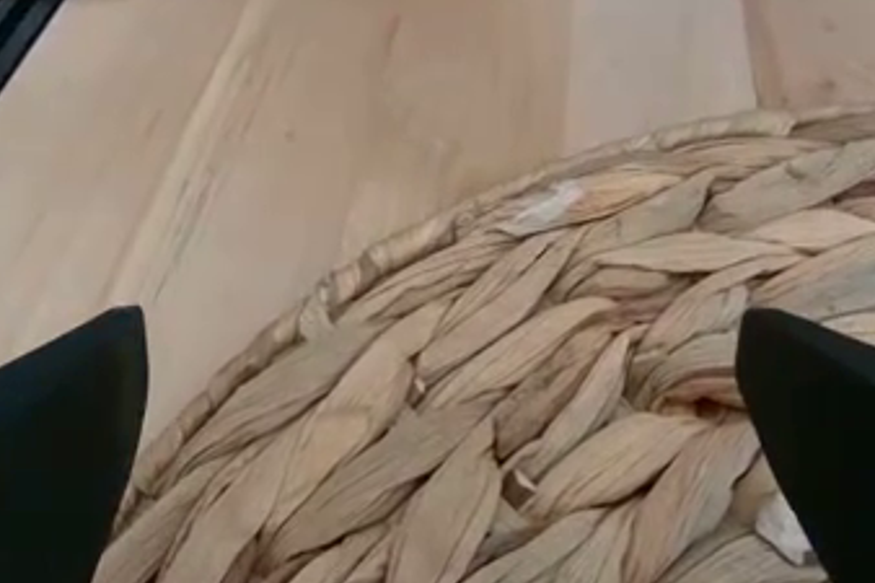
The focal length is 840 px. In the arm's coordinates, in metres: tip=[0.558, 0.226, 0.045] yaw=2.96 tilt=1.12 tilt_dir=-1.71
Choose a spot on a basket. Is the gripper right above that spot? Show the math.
Basket: at (462, 475)
Where the gripper would land: (464, 465)
Error right in the picture ≈ 0.000 m
Error up in the picture ≈ -0.002 m
Picture right, in the arm's axes = (cos(yaw), sin(yaw)) = (cos(2.96), sin(2.96)) = (-0.984, 0.181)
Picture up, in the arm's axes = (-sin(yaw), cos(yaw)) = (-0.181, -0.984)
Move = error right × picture right + error up × picture up = 0.000 × (-0.984, 0.181) + (-0.002) × (-0.181, -0.984) = (0.000, 0.002) m
New position = tip + move = (0.558, 0.226) + (0.000, 0.002) = (0.558, 0.228) m
Length of the move = √(0.000² + 0.002²) = 0.002 m
Lined up (within 0.02 m)? 0.002 < 0.02, so yes
